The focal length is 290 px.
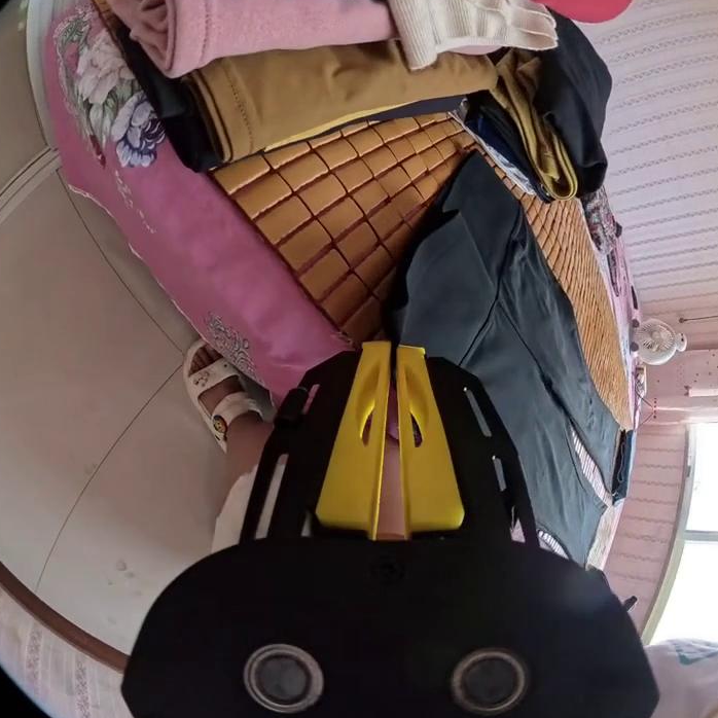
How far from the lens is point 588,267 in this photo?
682mm

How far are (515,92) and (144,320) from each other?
2.625ft

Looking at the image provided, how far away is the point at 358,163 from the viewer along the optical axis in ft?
0.765

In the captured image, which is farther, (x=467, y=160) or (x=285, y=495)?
(x=467, y=160)

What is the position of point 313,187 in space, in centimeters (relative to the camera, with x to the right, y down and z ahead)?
(-4.1, -13.7, 21.0)

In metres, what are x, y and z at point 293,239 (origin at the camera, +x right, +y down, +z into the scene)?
(-0.050, -0.088, 0.203)

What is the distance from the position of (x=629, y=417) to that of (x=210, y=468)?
68.90 inches

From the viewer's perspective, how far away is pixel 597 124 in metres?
0.231

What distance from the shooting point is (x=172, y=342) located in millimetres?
594

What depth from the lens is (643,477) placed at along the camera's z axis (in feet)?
4.496

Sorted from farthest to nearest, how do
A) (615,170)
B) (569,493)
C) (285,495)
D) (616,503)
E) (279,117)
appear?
1. (615,170)
2. (616,503)
3. (569,493)
4. (279,117)
5. (285,495)

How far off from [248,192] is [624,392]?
4.968 feet

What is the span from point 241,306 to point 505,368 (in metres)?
0.315

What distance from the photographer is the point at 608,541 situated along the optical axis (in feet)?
2.913

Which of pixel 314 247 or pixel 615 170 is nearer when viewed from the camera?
pixel 314 247

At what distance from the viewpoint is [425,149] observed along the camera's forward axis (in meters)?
0.284

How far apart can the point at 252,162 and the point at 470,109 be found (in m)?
0.332

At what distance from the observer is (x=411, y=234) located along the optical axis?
0.270m

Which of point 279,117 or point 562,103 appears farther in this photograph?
point 562,103

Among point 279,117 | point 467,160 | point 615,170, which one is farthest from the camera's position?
point 615,170

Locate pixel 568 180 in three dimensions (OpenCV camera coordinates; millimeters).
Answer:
(324, -283, 323)

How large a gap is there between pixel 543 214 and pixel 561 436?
456mm

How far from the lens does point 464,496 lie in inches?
2.54
